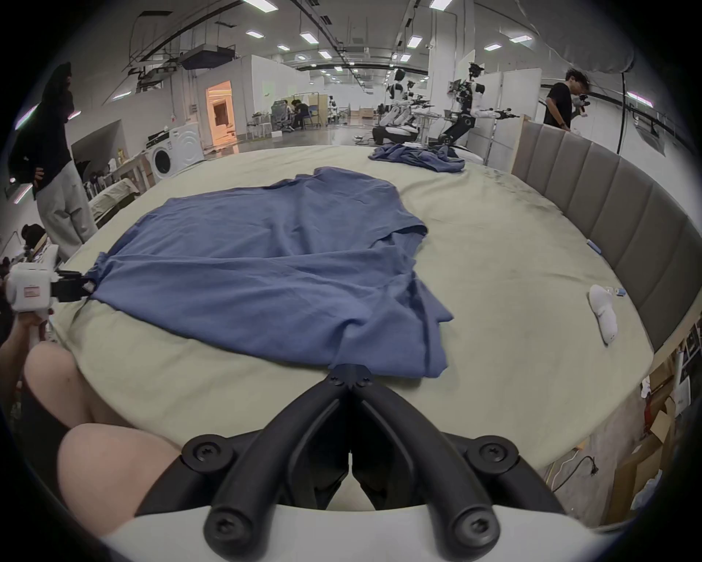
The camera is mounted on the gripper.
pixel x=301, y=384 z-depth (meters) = 0.149
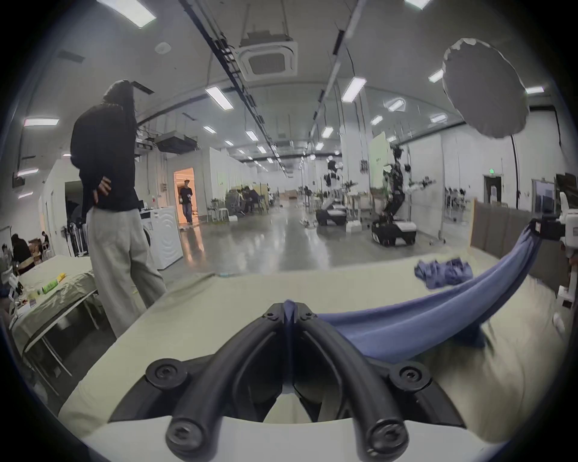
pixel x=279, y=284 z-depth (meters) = 0.741
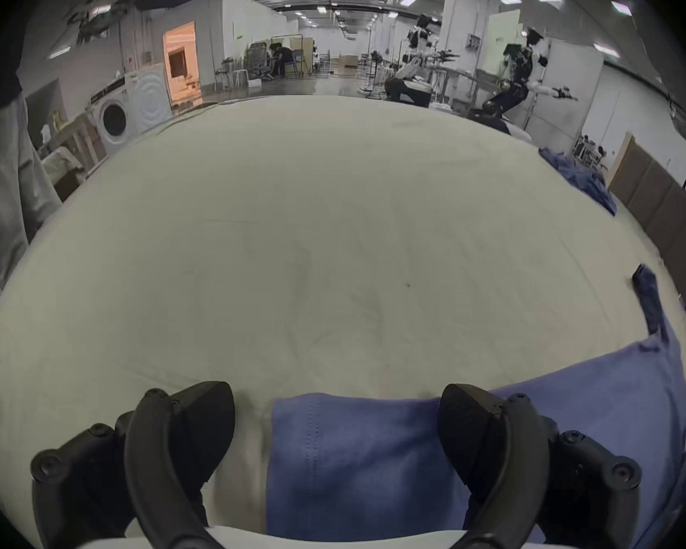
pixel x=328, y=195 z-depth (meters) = 0.188
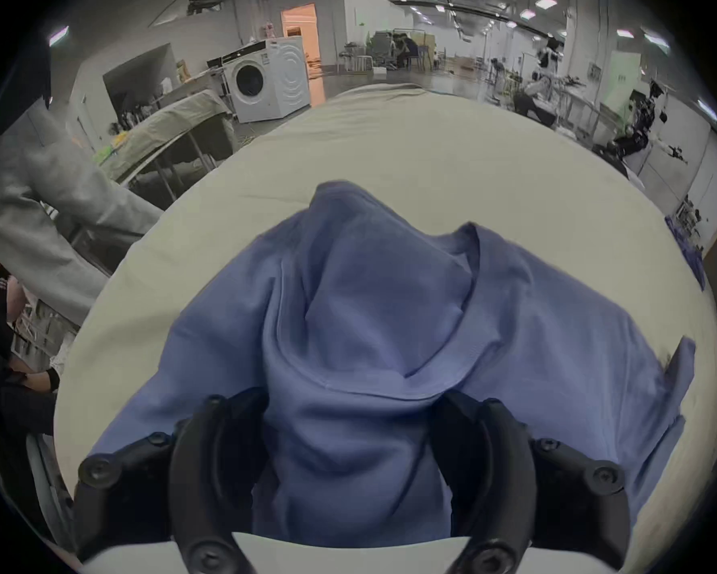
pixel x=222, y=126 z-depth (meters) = 0.839
